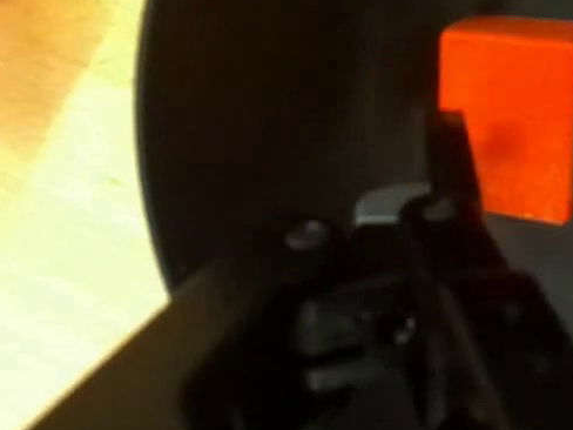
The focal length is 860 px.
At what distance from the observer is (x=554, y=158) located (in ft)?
0.532

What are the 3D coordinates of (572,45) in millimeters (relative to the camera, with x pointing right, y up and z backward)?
(52, 31, -152)

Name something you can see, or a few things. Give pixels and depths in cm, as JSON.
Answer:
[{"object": "red cube", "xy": [528, 94], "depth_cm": 16.0}]

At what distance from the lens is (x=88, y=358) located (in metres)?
0.290

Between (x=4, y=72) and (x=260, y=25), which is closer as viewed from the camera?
(x=260, y=25)

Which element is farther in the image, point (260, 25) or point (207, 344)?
point (260, 25)

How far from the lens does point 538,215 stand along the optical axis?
0.172m

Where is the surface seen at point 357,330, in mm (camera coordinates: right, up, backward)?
(10, -16, -120)

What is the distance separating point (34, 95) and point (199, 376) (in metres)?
0.184

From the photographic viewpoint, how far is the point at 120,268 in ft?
0.882

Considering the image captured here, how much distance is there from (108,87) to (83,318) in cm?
7.9

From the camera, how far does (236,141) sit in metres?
0.167

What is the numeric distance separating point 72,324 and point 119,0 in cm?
10.9

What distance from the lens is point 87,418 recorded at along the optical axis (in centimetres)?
9.1

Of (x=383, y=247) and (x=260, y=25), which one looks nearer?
(x=383, y=247)

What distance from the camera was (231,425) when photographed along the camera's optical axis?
0.324ft

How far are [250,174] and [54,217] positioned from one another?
12.1 cm

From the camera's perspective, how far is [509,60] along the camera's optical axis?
0.159m
